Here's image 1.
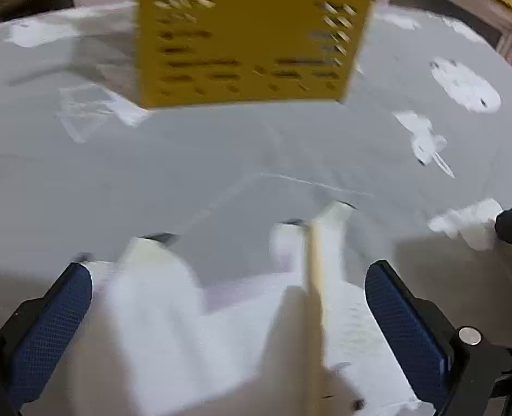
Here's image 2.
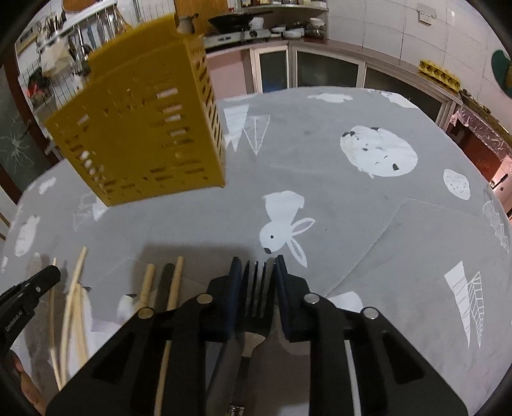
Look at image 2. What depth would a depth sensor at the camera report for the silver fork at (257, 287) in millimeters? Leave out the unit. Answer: 116
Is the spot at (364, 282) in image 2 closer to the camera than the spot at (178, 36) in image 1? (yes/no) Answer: Yes
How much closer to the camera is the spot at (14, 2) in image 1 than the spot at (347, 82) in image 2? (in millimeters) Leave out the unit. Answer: 271
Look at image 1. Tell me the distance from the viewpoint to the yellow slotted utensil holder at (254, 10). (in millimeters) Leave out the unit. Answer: 169
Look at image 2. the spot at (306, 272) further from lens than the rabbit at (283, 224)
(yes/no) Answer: No
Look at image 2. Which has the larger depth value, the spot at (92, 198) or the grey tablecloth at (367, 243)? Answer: spot at (92, 198)
